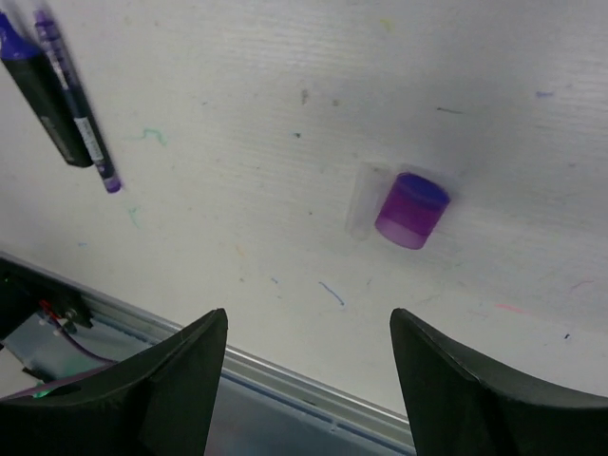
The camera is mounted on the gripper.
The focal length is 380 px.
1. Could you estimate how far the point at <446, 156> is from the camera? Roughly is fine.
0.16 meters or so.
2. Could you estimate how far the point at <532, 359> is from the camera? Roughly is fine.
0.22 meters or so.
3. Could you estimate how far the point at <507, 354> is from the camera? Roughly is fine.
0.23 meters or so.
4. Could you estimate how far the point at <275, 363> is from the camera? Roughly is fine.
0.36 meters or so.
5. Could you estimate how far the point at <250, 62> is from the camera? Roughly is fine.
0.17 meters or so.
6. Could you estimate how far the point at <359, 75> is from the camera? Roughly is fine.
0.15 meters or so.
